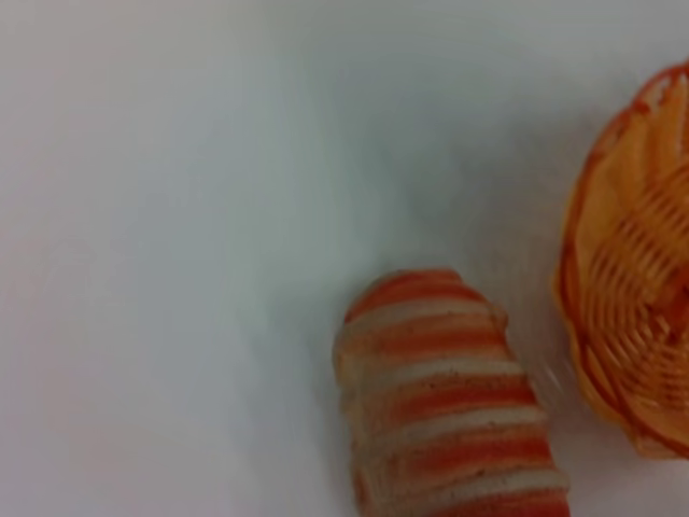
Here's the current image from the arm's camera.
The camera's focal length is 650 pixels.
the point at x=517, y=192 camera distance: 26.6 centimeters
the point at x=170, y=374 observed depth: 21.0 centimeters
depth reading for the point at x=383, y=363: 19.9 centimeters
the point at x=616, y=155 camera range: 23.6 centimeters
